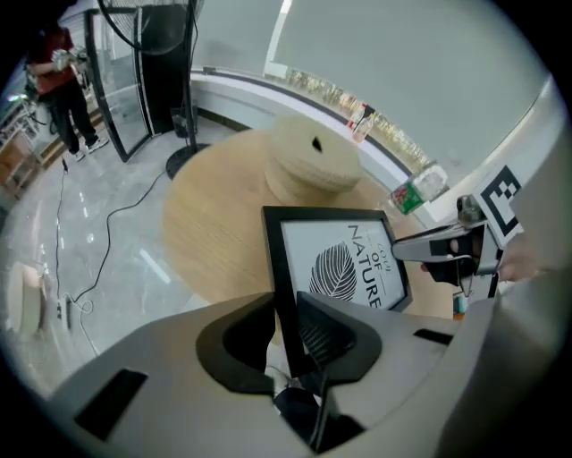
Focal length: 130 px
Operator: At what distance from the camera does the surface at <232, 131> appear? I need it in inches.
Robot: Its depth is about 45.8 inches.
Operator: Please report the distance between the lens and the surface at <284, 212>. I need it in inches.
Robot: About 5.3 inches from the camera.
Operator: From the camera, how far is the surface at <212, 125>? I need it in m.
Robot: It's roughly 1.131 meters from the lens.
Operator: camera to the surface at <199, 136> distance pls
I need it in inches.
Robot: 40.4 inches, roughly.
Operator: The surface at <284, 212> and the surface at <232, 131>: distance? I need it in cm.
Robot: Roughly 151.1 centimeters in a straight line.
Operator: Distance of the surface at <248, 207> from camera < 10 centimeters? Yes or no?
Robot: No
